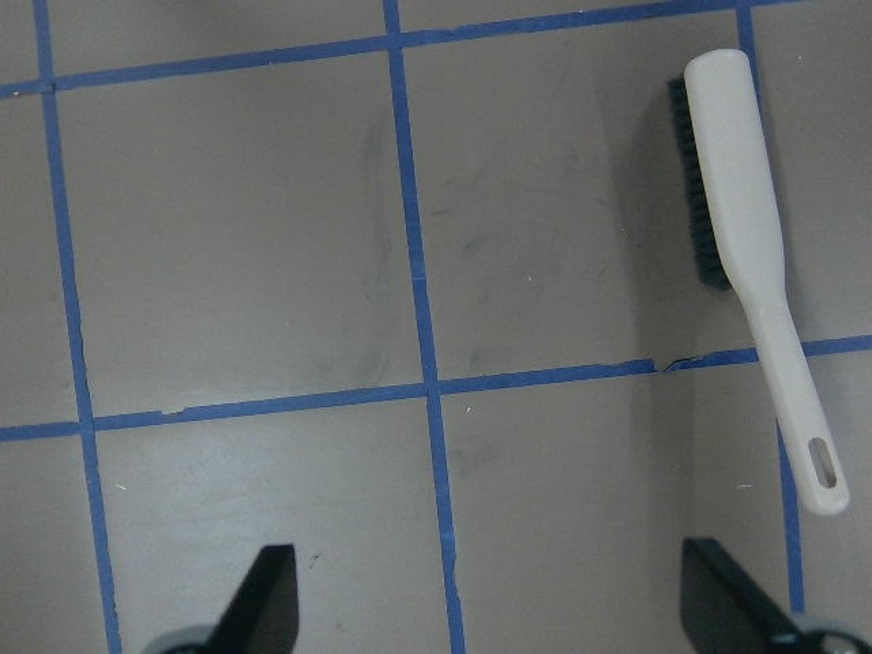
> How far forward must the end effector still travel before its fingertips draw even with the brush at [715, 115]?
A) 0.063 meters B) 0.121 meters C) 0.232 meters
C) 0.232 meters
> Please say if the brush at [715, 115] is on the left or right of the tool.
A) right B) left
A) right
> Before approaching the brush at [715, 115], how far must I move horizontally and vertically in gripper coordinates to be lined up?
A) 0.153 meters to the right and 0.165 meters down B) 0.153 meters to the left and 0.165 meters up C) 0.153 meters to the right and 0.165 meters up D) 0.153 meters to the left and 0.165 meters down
C) 0.153 meters to the right and 0.165 meters up
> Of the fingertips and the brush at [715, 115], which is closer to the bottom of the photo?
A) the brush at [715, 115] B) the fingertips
B) the fingertips
